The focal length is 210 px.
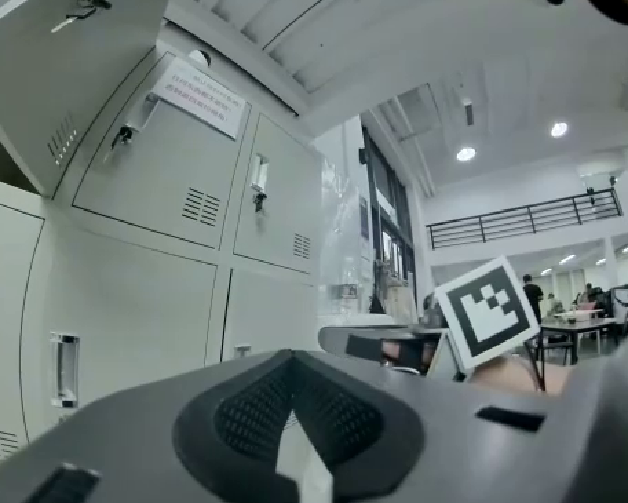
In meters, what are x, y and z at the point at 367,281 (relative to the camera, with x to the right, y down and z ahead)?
(0.505, 0.288, 1.967)

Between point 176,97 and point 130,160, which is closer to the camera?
point 130,160

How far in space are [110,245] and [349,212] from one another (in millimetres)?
912

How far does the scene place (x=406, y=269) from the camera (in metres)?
4.618

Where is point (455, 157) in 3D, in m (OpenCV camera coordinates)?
(3.915, -2.521, 4.954)

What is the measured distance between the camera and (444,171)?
5.515 metres

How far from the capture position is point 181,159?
330 millimetres

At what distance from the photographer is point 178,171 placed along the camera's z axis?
12.78 inches

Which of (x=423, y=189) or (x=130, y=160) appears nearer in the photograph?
(x=130, y=160)

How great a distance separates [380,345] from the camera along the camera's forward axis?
170 mm

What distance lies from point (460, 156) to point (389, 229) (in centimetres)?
354.8

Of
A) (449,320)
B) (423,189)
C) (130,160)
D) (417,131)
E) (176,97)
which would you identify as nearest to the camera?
(449,320)

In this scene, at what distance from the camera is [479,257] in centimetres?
506.8

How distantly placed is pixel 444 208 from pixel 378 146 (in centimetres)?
311.2

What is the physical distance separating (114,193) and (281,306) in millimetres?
406

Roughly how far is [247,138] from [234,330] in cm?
45.2

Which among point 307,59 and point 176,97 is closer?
point 176,97

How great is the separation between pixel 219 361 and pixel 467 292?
392mm

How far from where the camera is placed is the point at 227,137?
1.384 feet

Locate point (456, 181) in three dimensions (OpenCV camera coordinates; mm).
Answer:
(4494, -2154, 5789)

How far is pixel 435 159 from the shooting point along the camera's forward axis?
5125 millimetres

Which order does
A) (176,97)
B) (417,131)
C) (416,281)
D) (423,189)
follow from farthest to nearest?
1. (423,189)
2. (416,281)
3. (417,131)
4. (176,97)

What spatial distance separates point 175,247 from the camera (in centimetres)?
30.9
